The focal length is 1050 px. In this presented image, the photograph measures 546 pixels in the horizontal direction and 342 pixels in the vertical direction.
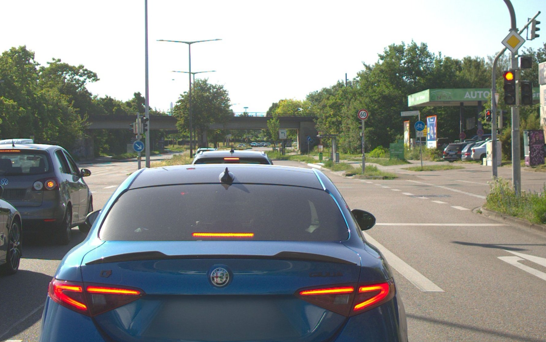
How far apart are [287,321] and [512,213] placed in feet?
61.7

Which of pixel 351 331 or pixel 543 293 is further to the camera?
pixel 543 293

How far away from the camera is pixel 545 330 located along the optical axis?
8934 mm

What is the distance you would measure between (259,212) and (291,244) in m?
0.23

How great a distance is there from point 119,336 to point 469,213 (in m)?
20.7

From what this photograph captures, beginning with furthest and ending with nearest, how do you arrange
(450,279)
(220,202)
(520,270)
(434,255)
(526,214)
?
(526,214) → (434,255) → (520,270) → (450,279) → (220,202)

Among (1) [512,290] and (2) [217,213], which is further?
(1) [512,290]

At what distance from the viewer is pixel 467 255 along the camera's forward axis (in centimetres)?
1533

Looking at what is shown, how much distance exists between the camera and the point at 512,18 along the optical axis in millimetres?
24547

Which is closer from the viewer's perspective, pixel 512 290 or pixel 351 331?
pixel 351 331

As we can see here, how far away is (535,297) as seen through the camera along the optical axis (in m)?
11.1

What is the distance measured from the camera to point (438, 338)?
853cm

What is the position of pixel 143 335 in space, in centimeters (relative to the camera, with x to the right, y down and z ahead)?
(-57, 72, 463)

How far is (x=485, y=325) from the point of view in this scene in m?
9.25

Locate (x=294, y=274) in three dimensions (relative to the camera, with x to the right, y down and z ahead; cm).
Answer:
(10, 45, 459)

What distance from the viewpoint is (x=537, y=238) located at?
18.4 meters

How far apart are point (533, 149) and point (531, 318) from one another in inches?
2152

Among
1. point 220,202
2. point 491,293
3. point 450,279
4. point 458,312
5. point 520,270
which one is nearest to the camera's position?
point 220,202

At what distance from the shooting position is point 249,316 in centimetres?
466

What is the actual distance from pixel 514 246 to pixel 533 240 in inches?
51.7

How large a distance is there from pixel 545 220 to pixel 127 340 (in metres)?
16.2

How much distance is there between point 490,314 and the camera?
32.3 ft

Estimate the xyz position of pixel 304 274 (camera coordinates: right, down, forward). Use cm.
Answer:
(14, 45, 455)
